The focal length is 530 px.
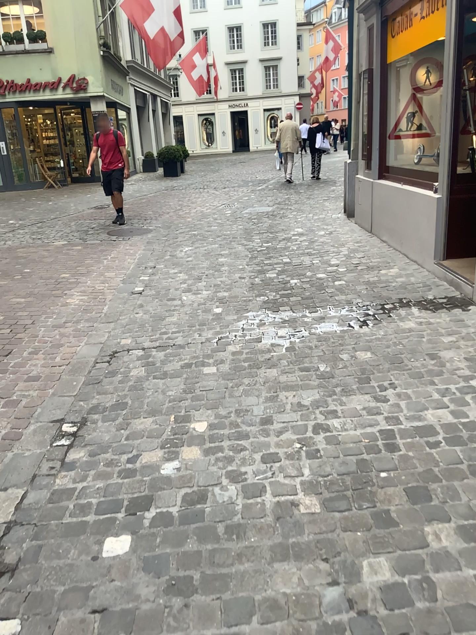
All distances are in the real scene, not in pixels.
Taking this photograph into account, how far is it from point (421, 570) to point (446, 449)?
0.69 metres

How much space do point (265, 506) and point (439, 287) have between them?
2877mm

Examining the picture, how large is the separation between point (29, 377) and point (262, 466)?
1756mm

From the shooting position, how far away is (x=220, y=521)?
193cm

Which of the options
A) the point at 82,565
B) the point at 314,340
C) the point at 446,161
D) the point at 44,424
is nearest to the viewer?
the point at 82,565

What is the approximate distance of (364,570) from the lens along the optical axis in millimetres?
1651

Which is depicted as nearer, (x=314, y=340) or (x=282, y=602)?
(x=282, y=602)

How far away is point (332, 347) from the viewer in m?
3.30

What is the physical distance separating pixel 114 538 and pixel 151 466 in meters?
0.43

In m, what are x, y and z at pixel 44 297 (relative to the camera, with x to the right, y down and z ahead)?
(-1.74, -0.12, 4.76)

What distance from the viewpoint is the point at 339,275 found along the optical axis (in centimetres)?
481

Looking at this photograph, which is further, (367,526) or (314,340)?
(314,340)

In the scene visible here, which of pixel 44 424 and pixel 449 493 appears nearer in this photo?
pixel 449 493

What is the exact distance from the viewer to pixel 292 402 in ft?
8.90

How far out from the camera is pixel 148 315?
423 centimetres

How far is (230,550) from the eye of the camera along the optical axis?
5.87ft

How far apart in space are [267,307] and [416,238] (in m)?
1.71

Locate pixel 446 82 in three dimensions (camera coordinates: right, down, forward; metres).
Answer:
(1.65, -1.80, 4.14)

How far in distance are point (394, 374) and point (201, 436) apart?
112 centimetres

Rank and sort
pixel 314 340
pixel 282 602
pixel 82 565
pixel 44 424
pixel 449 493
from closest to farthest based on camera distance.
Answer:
1. pixel 282 602
2. pixel 82 565
3. pixel 449 493
4. pixel 44 424
5. pixel 314 340

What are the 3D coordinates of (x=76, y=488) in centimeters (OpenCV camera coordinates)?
(-67, 74, 220)

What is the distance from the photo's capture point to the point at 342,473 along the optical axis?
2.12 meters

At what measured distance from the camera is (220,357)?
132 inches
